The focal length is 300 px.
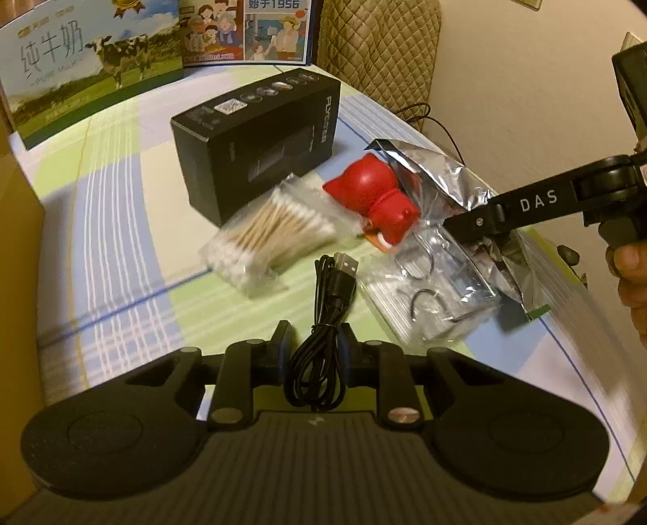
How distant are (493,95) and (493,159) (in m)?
0.177

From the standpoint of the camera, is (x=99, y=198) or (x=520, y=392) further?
(x=99, y=198)

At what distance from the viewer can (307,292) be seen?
187 mm

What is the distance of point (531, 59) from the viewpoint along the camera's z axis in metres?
0.447

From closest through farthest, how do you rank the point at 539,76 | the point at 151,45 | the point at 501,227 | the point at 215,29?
the point at 501,227, the point at 151,45, the point at 215,29, the point at 539,76

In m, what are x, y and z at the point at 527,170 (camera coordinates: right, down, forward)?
(0.541, -0.218, 0.607)

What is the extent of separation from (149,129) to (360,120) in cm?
24.4

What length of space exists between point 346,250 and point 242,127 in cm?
10.7

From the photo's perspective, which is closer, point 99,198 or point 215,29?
point 99,198

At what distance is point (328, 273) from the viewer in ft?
0.570

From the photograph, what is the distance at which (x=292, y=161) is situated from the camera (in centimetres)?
22.4

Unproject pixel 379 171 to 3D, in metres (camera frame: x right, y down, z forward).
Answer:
(0.046, -0.060, 0.205)

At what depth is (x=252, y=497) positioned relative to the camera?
37 mm

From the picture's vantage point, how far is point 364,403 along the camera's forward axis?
0.144 metres

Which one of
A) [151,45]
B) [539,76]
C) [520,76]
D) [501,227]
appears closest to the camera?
[501,227]

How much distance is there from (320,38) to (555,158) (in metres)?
0.597

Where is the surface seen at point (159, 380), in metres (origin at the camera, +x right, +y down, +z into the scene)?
(-0.046, 0.037, 0.075)

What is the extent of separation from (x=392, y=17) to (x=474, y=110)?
330mm

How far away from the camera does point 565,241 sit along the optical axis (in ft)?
1.906

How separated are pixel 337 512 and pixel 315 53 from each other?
0.563 metres

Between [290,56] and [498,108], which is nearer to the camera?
[290,56]

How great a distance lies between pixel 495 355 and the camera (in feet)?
0.550

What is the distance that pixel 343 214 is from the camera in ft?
0.677
